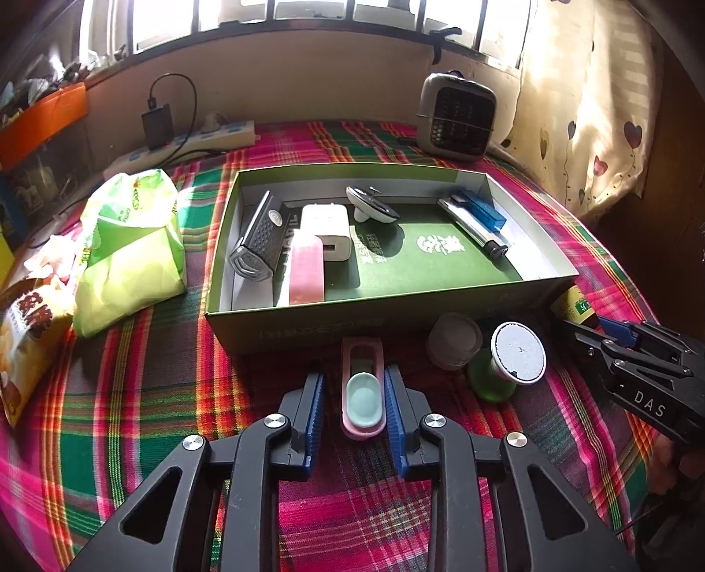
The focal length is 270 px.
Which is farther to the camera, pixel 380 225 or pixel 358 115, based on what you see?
pixel 358 115

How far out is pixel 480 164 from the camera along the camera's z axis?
1.211 ft

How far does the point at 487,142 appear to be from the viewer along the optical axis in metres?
0.326

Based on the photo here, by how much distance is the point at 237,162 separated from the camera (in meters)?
0.280

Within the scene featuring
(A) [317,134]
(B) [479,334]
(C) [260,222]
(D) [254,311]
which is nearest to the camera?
(D) [254,311]

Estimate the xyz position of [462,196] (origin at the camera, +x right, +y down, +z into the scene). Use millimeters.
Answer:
(108, -100, 234)

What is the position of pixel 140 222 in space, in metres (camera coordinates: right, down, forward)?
(-0.120, -0.044, 0.116)

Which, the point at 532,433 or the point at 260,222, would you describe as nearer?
the point at 532,433

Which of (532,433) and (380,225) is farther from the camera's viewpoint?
(380,225)

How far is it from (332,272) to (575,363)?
186 mm

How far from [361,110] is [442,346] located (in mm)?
501

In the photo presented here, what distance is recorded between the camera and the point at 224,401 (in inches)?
4.48

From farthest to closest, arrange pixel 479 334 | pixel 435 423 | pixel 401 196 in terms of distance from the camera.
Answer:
pixel 401 196 → pixel 479 334 → pixel 435 423

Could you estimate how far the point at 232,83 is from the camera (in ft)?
1.096

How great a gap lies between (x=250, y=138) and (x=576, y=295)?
1.372 ft

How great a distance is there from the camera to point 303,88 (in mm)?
380

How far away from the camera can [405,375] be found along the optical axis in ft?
0.434

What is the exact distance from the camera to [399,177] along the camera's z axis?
0.225 meters

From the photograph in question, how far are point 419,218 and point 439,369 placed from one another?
138 mm

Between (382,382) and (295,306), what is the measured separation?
0.051 meters

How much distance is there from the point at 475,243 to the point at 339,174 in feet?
0.422

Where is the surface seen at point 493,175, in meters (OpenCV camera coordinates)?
(0.217, -0.189, 0.343)

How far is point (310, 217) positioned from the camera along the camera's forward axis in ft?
0.574
